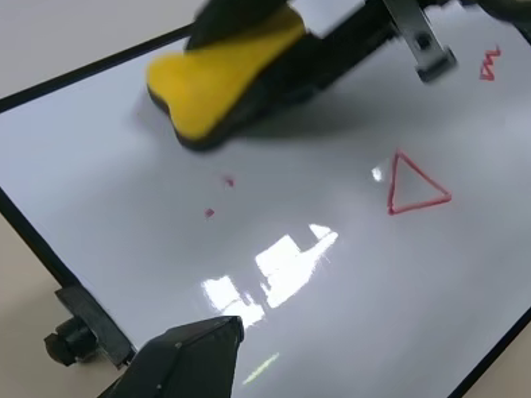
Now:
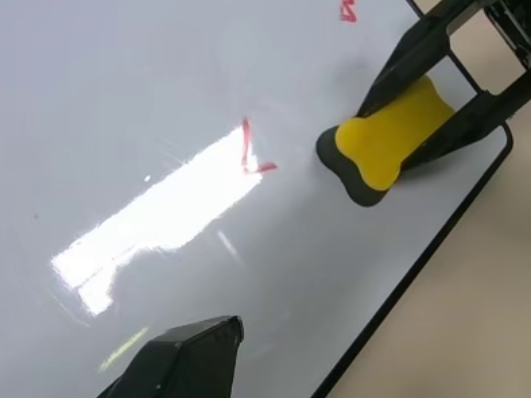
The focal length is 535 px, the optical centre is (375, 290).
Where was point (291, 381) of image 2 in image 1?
out of view
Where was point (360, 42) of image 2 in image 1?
[496, 98]
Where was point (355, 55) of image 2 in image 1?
[491, 110]
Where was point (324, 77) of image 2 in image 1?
[461, 130]
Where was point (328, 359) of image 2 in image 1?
[448, 384]
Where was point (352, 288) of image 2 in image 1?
[475, 321]
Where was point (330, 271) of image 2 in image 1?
[456, 305]
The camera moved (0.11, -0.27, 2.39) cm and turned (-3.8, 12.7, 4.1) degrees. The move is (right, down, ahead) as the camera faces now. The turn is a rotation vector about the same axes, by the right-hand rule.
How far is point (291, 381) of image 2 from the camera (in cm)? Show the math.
In image 1: out of view, so can't triangulate
Depth ≈ 19.8 cm
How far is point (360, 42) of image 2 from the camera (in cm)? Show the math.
In image 1: (496, 98)
Lens distortion: small
Without the rotation = (496, 98) rotated by (3.8, -12.7, -4.1) degrees = (362, 58)
Shift in y = 58 - 42 = 16 px
Pixels from centre = 58 - 290 = -232 px
Depth = (focal length · move down - pixels from centre · move ahead) / shift = (535 · (-0.27) - (-232) · 2.39) / 16 = (-144.45 - (-554.48)) / 16 = 410.03 / 16 = 25.6 cm
